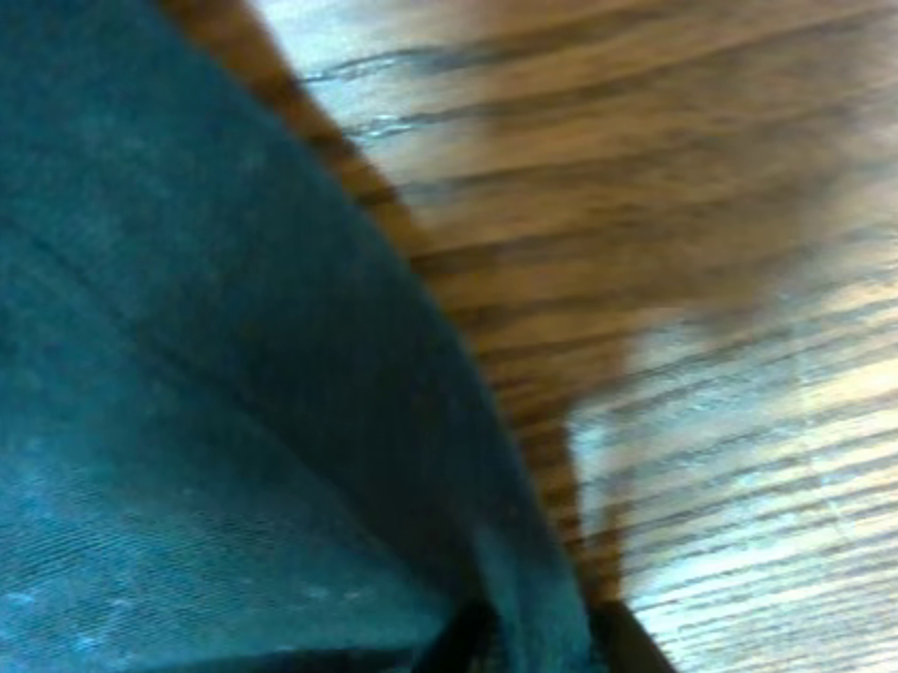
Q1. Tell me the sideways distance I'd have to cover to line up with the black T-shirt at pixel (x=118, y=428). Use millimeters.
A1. Roughly 44mm left.

